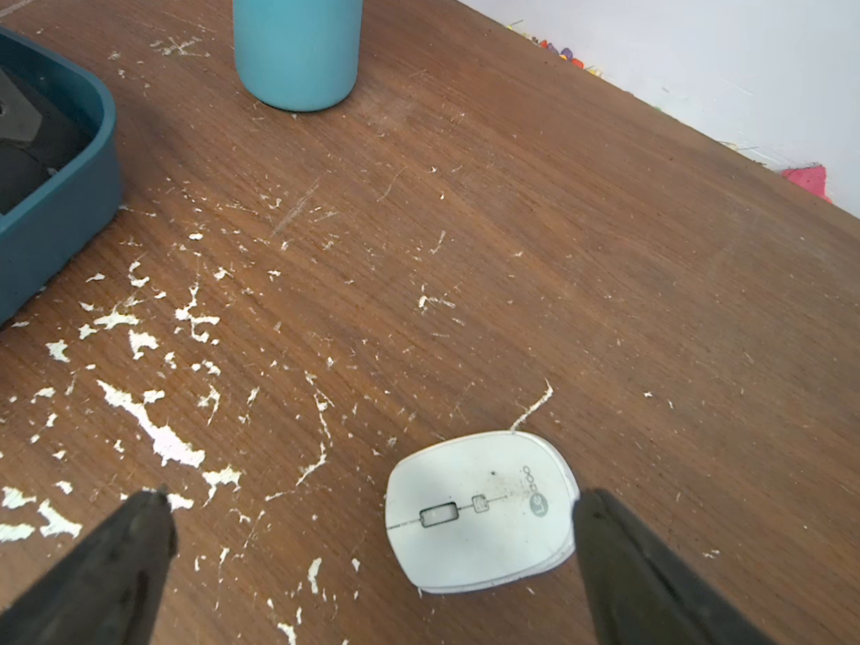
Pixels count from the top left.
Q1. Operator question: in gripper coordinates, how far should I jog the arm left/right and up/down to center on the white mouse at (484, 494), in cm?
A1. Go 5.5 centimetres right and 10.1 centimetres down.

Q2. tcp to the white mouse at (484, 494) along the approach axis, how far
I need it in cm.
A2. Close to 8.7 centimetres.

